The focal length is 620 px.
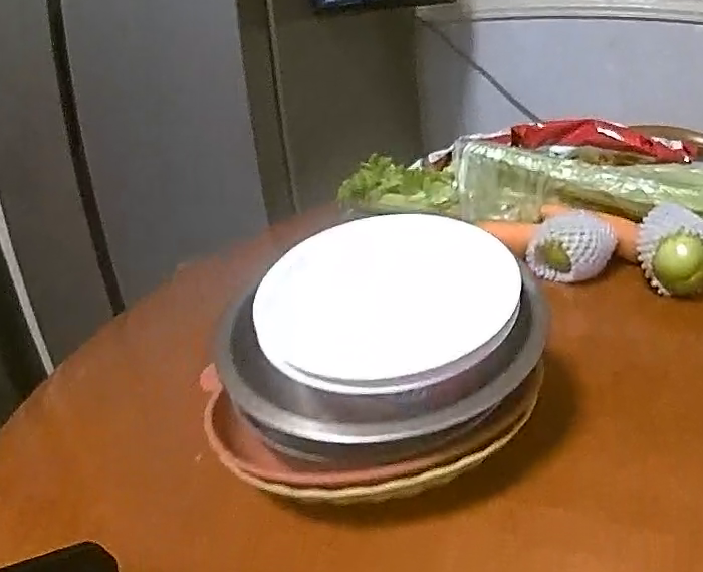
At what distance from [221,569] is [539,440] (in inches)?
6.15

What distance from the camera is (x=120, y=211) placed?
122.6cm

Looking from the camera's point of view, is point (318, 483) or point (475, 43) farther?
point (475, 43)

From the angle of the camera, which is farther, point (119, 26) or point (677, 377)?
point (119, 26)

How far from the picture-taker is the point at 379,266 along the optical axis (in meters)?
0.265

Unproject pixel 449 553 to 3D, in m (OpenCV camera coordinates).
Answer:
(0.036, 0.101, 0.219)

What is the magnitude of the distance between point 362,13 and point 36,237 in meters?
0.921

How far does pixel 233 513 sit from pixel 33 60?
51.55 inches

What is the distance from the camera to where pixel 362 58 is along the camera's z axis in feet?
4.145

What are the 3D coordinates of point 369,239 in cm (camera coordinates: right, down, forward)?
(0.8, -2.1, 28.2)

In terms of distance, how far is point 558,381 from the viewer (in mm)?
320

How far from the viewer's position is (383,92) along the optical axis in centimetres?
136.8

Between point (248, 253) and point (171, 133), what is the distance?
57.1 centimetres

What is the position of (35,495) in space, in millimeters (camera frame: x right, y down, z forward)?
(-181, 103, 300)

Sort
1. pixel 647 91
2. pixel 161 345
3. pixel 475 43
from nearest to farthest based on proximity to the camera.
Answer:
pixel 161 345
pixel 647 91
pixel 475 43

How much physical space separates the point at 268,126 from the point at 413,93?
59.1 centimetres

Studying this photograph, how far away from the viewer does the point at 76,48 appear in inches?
43.84

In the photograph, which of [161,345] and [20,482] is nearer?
[20,482]

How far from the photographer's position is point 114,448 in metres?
0.328

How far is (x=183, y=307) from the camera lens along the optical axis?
509mm

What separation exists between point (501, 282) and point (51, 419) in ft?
0.997

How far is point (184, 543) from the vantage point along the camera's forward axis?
24.8cm

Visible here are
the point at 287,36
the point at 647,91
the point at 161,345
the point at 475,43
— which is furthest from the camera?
the point at 475,43
